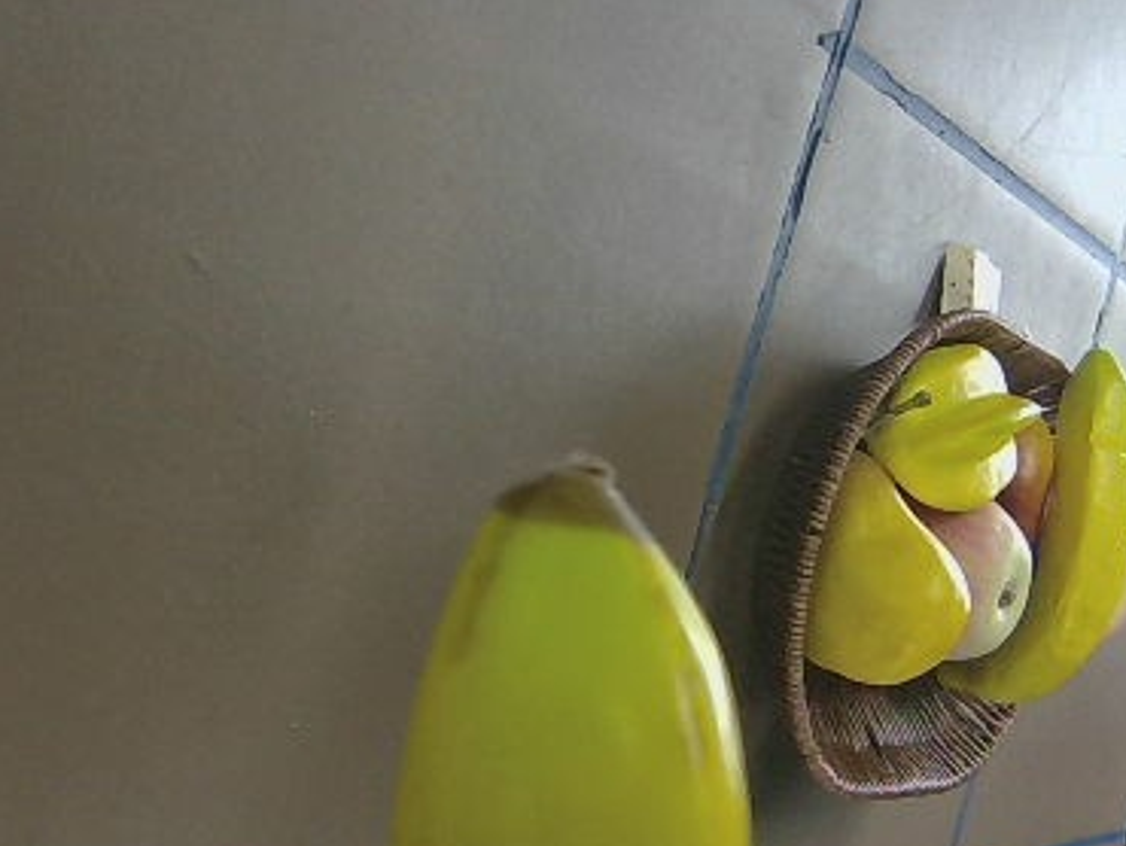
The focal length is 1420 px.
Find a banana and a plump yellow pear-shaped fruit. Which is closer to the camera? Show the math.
Banana: at (573, 838), depth ≈ 12.6 cm
Plump yellow pear-shaped fruit: at (893, 594), depth ≈ 57.2 cm
Depths: 12.6 < 57.2
Closer to the camera: banana
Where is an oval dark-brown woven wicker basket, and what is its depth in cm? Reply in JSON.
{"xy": [914, 737], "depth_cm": 68.4}
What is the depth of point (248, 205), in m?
0.38
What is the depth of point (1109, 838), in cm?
111.7
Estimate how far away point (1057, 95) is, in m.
0.77
